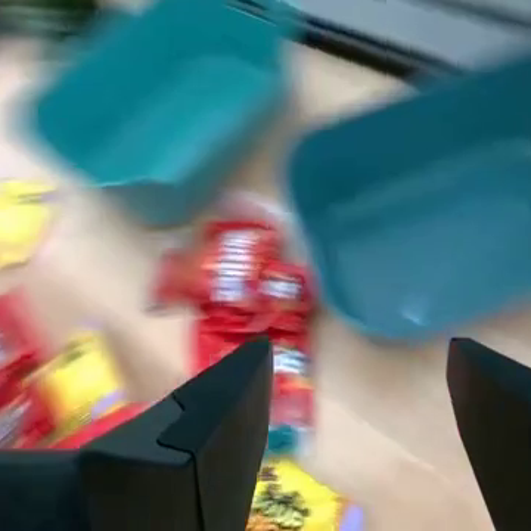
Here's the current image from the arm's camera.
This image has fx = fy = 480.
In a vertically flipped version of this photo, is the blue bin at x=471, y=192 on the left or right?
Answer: Right
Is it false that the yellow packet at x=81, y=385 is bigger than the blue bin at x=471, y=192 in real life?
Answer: Yes
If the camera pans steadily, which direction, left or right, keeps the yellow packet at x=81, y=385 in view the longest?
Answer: Left
